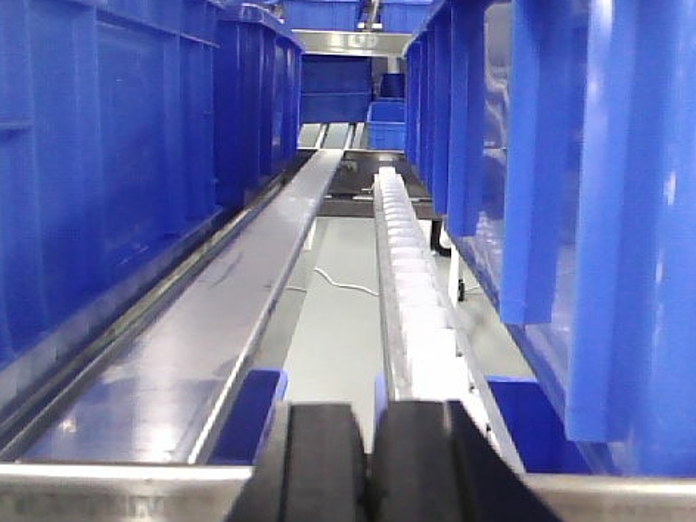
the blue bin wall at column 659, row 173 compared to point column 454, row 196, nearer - The blue bin wall at column 659, row 173.
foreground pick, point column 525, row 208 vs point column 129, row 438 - Point column 129, row 438.
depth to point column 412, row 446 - 9.5 cm.
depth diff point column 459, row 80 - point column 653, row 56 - 27.0 cm.
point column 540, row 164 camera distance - 26.0 cm.
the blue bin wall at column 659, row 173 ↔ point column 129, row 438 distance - 17.3 cm.
